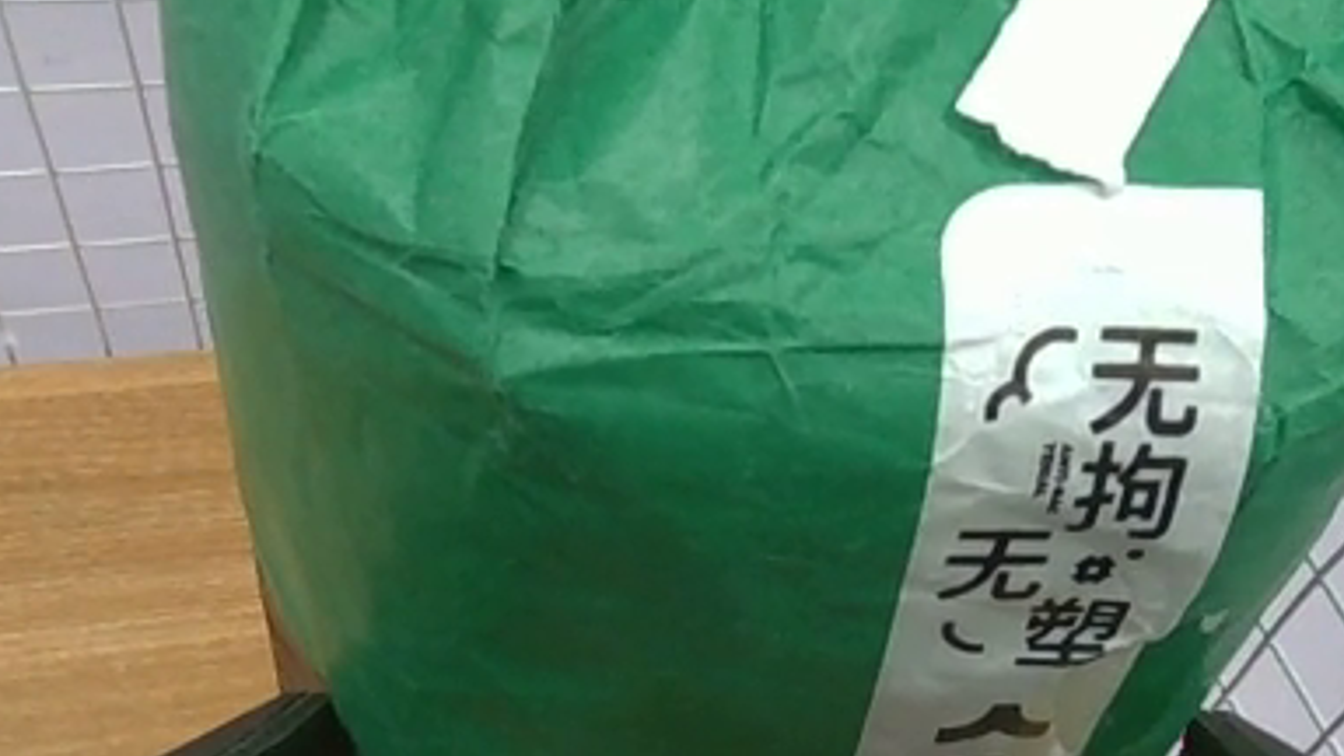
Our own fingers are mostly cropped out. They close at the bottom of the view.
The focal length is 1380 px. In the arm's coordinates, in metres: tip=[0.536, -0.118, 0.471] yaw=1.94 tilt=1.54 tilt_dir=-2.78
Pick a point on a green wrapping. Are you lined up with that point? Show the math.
Green wrapping: at (579, 148)
Where the gripper would land if it went straight down: (766, 749)
Offset right in the picture ≈ -0.026 m
Offset up in the picture ≈ -0.011 m, ignoring height (the point only appears above the landing spot because of the viewpoint)
Picture right, in the arm's axes = (cos(yaw), sin(yaw)) = (cos(1.94), sin(1.94)) = (-0.361, 0.933)
Picture up, in the arm's axes = (-sin(yaw), cos(yaw)) = (-0.933, -0.361)
Move = offset right * picture right + offset up * picture up = -0.026 * (-0.361, 0.933) + (-0.011) * (-0.933, -0.361) = (0.020, -0.020) m
New position = tip + move = (0.536, -0.118) + (0.020, -0.020) = (0.556, -0.138) m
Length of the move = sqrt(0.020^2 + (-0.020)^2) = 0.028 m
Lined up (within 0.02 m)? 0.028 >= 0.02, so no
